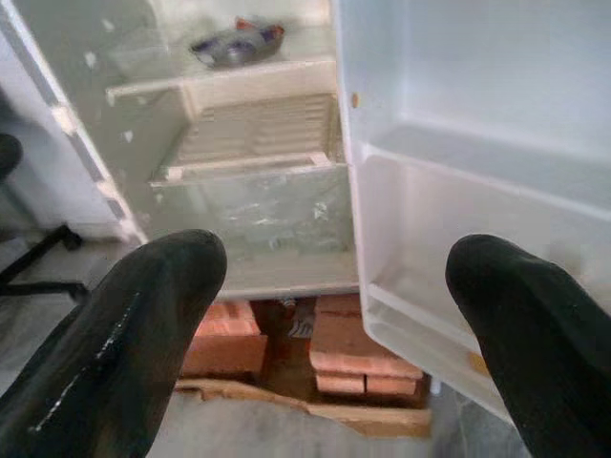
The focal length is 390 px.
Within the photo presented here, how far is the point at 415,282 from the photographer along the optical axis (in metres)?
0.549

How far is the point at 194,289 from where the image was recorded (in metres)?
0.087

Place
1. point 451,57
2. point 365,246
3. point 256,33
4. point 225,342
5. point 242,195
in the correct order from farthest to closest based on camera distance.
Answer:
point 225,342
point 242,195
point 256,33
point 365,246
point 451,57

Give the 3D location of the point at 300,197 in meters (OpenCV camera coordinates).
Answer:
(-0.015, -0.058, 0.732)

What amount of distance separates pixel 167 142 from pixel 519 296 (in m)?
0.786

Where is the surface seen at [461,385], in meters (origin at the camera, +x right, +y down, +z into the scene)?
(0.199, 0.204, 0.504)

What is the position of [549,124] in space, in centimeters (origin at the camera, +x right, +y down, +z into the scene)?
(20.2, -8.7, 32.4)

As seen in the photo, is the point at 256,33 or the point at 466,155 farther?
the point at 256,33

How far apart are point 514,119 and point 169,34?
649mm

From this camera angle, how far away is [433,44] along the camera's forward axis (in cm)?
35.9

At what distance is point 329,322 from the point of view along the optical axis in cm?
75.8

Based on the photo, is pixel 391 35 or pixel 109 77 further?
pixel 109 77

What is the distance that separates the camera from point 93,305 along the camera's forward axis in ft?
0.208

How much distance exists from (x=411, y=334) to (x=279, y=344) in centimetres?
47.9

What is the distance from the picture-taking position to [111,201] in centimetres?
62.6

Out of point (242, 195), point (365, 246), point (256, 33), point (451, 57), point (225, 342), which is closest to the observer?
point (451, 57)

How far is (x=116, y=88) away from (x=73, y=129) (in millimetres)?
99

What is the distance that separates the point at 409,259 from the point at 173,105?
57.2 cm

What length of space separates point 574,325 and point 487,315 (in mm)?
24

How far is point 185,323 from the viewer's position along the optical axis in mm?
84

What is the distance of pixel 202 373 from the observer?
2.822ft

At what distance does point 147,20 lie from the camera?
2.379 feet

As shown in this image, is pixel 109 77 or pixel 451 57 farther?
pixel 109 77
